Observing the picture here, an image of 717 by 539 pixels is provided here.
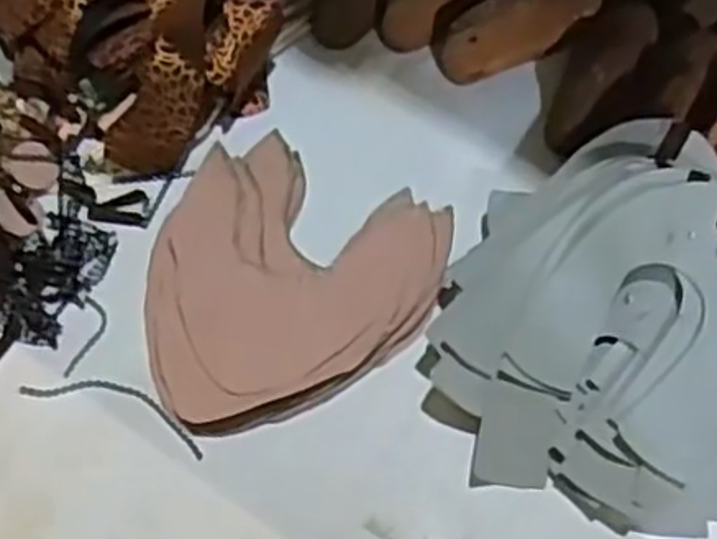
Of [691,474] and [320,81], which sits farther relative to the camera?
[320,81]

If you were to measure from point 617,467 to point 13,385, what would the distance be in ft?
1.31

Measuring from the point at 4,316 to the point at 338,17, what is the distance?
332 millimetres

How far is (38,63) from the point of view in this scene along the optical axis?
0.74 metres

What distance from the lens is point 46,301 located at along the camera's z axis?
2.292ft

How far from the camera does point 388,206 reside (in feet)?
2.39

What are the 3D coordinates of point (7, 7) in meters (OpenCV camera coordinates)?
(-0.253, -0.187, 0.733)

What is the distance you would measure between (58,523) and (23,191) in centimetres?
24.5

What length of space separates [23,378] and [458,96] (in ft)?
1.23

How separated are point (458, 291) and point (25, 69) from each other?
0.35 metres

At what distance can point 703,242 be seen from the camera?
24.52 inches

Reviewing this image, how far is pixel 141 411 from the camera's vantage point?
26.00 inches

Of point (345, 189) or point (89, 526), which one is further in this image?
point (345, 189)

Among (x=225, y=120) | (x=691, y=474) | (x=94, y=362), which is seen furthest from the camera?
(x=225, y=120)

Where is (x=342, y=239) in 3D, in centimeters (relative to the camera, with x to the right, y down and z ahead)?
(-1.2, -2.0, 71.7)

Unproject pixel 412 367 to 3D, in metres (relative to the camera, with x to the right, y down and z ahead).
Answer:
(0.036, 0.066, 0.673)

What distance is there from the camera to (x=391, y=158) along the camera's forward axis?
747 mm

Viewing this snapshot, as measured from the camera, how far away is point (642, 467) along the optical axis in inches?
24.14

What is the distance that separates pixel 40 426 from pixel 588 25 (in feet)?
1.63

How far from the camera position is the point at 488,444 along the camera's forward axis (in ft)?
2.11

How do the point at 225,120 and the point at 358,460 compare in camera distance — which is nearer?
the point at 358,460

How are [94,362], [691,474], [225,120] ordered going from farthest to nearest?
[225,120] > [94,362] > [691,474]

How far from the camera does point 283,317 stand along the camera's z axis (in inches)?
27.02
